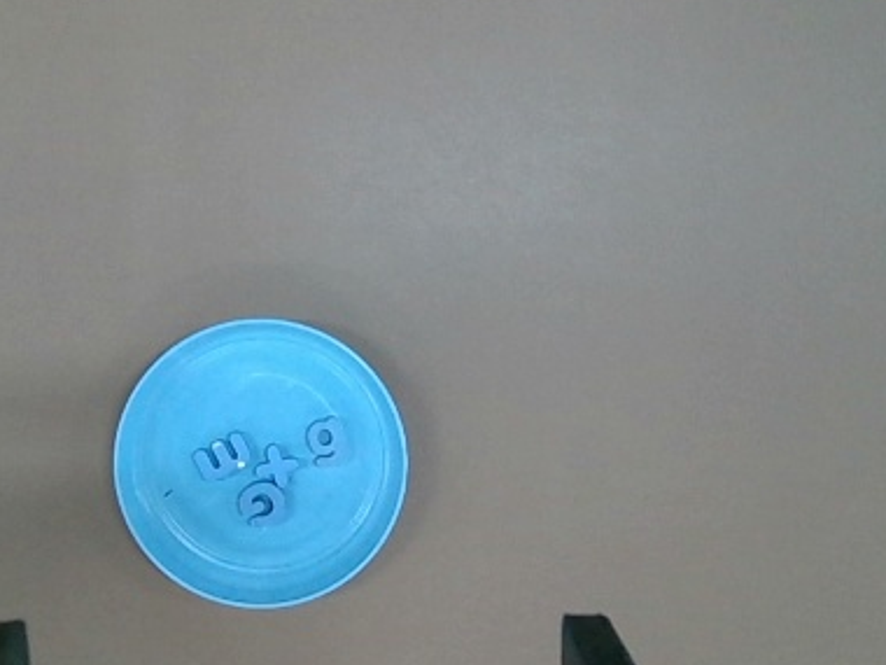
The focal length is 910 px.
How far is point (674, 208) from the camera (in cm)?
63.2
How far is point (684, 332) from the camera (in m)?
0.637
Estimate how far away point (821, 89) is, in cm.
63.0
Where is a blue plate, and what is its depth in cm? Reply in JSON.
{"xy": [259, 435], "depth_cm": 62.9}
